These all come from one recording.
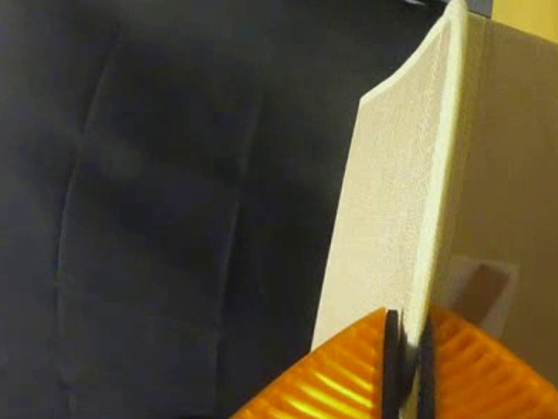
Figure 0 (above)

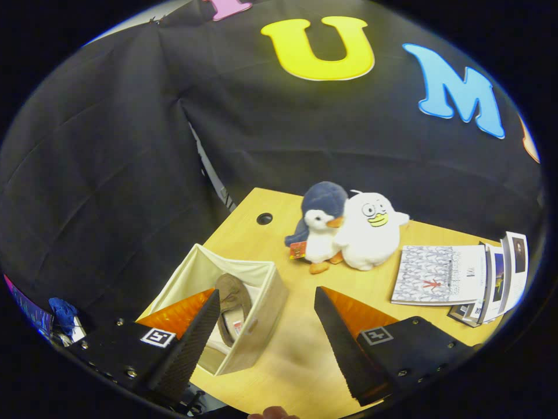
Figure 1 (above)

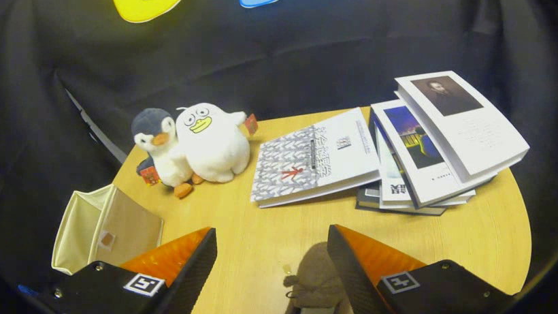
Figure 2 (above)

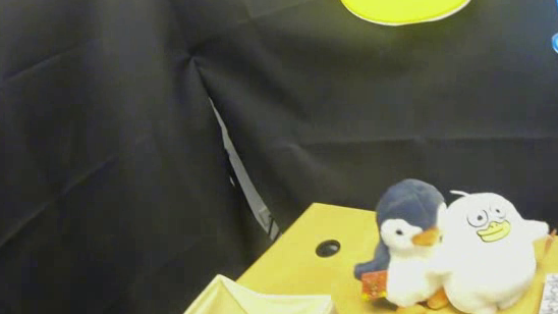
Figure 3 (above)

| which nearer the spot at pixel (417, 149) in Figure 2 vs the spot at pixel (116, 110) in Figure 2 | the spot at pixel (417, 149) in Figure 2 |
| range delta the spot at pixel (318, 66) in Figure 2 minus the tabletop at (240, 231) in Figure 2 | 18.4cm |
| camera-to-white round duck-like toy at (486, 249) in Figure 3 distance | 35.6cm |
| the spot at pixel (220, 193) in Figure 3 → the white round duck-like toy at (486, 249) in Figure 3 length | 84.2cm |
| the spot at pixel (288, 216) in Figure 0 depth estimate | 93.1cm |
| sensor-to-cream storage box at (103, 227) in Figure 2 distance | 29.4cm |
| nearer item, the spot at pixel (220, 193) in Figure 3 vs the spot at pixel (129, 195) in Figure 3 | the spot at pixel (129, 195) in Figure 3 |
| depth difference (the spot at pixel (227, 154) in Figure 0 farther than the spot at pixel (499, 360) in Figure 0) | 81.5cm |
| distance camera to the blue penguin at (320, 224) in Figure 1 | 36.9cm |
